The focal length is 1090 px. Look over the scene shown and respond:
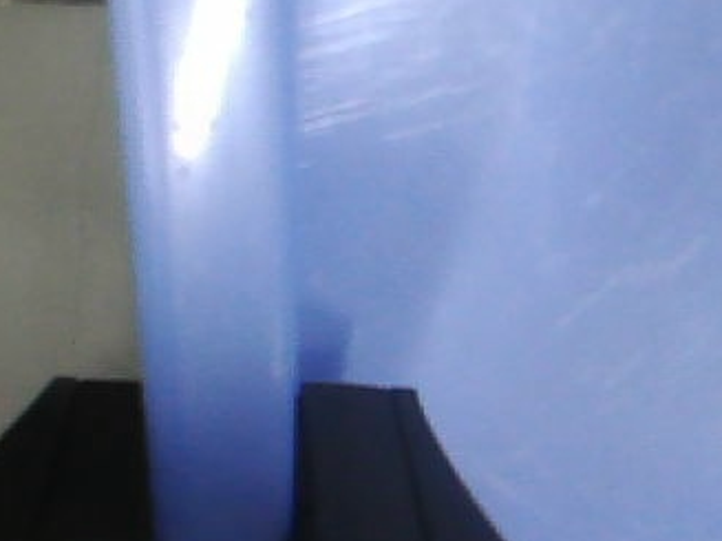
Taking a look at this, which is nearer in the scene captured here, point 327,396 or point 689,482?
point 327,396

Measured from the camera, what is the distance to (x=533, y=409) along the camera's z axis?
168mm

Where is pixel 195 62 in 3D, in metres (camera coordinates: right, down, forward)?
(-0.015, -0.018, 0.095)

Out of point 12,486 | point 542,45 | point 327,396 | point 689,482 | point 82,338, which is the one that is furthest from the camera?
point 82,338

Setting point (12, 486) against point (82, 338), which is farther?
point (82, 338)

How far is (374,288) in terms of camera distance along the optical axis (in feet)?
0.492

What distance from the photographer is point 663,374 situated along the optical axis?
17.2cm

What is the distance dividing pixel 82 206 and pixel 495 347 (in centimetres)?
102.0

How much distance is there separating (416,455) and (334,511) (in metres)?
0.014

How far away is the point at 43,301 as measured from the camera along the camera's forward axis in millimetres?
1118

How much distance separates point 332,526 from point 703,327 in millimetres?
100

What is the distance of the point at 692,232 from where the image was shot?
163 mm

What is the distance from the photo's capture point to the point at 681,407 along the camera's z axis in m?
0.176

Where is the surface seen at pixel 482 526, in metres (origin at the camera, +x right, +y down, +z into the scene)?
(0.010, 0.021, 0.092)

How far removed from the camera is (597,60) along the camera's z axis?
0.147m

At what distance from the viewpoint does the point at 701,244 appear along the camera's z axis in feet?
0.539

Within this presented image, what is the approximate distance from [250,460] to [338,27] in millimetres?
59

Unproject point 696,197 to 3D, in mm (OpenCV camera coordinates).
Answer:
(46, -10, 161)

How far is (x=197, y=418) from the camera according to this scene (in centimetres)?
9.8

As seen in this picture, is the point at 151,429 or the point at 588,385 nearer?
the point at 151,429

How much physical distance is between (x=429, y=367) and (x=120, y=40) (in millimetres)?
77

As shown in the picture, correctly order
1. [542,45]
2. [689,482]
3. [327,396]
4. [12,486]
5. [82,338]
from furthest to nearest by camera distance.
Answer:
[82,338]
[689,482]
[542,45]
[327,396]
[12,486]
